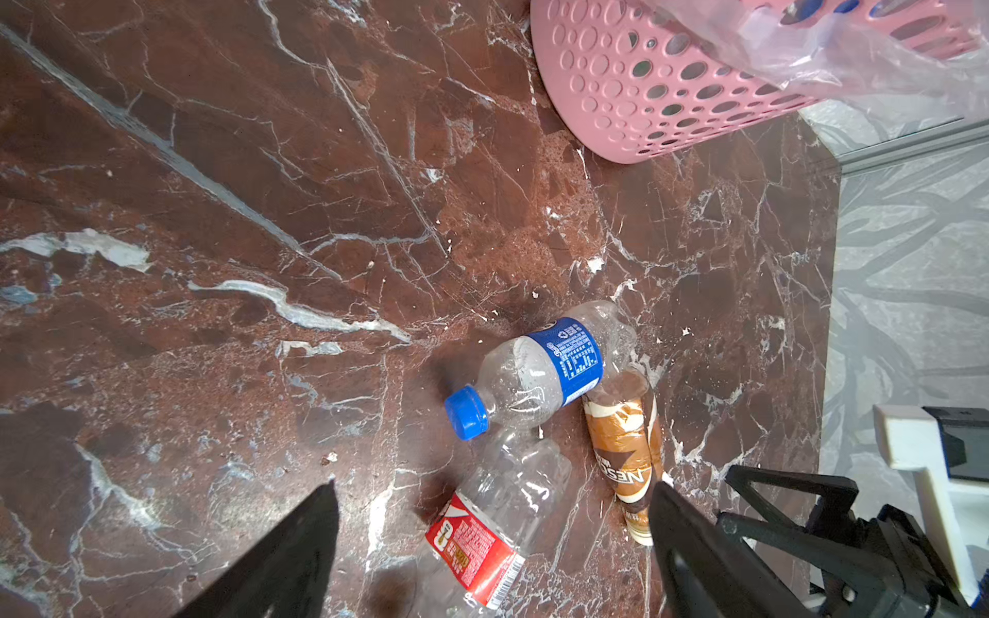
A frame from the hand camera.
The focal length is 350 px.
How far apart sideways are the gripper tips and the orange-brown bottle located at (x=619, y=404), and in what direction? Probably 4.0 in right.
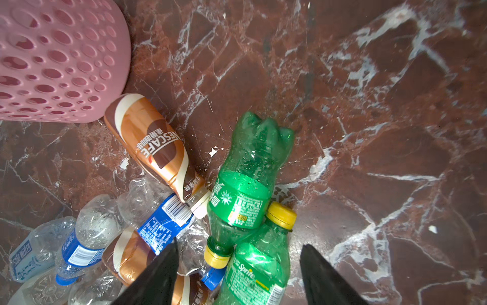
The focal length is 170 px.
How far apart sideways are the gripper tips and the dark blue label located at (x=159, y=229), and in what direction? Probably 3.5 in left.
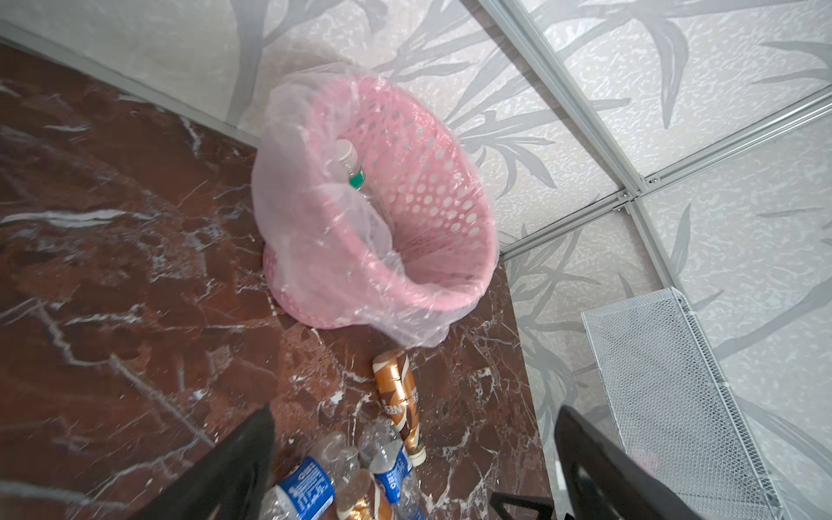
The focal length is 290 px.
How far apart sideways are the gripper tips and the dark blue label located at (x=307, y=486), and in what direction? Probably 4.6 in left.
